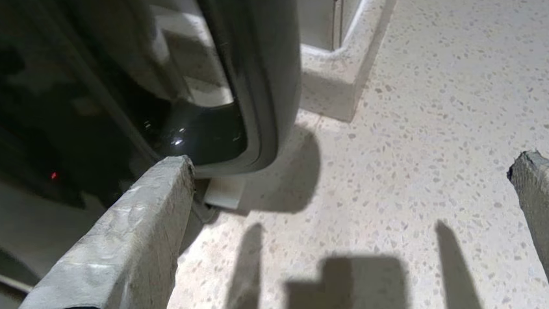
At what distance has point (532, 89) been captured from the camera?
10.28 inches

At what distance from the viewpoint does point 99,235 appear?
0.092 m

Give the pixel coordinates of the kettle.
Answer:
(94, 80)

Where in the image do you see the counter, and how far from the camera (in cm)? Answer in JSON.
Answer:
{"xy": [452, 113], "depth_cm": 25.9}

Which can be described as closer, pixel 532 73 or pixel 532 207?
pixel 532 207

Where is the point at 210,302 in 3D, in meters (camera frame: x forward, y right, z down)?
(0.216, -0.032, 0.077)

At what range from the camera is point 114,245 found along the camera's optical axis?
0.293 feet

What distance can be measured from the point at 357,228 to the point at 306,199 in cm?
3.4

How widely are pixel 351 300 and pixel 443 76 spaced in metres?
0.160

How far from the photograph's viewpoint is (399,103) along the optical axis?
0.266 metres

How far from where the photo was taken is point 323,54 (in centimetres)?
22.3

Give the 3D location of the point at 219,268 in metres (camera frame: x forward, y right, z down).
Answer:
(0.225, -0.029, 0.061)

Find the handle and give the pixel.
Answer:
(264, 80)

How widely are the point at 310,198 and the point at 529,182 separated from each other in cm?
14.2

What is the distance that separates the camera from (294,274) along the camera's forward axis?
219 mm

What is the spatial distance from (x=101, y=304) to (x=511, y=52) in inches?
11.60

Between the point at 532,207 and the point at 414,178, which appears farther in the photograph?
the point at 414,178

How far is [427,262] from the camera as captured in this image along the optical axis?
0.700 feet

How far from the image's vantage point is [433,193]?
9.16 inches

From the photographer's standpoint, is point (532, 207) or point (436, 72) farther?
point (436, 72)
